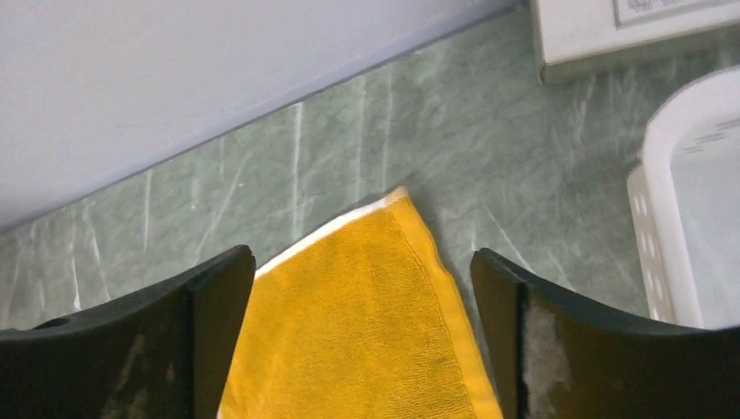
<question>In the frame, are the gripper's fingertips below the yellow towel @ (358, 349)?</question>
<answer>nope</answer>
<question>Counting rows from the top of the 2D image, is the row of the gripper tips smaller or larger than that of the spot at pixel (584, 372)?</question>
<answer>smaller</answer>
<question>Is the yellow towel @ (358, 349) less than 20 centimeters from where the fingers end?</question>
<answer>yep</answer>
